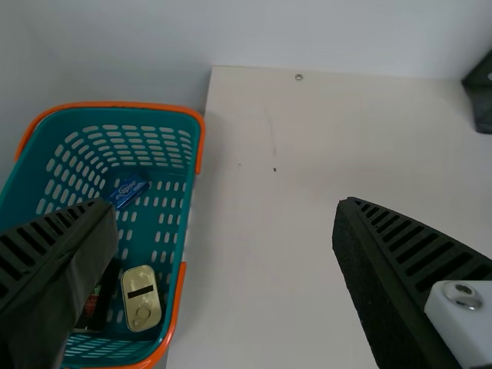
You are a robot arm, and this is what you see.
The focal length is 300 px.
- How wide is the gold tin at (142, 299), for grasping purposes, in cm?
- ~5.6 cm
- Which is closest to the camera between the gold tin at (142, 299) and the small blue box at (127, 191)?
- The gold tin
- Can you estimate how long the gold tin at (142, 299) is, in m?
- ~0.099 m
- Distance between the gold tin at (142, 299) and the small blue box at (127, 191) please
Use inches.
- ~8.6 in
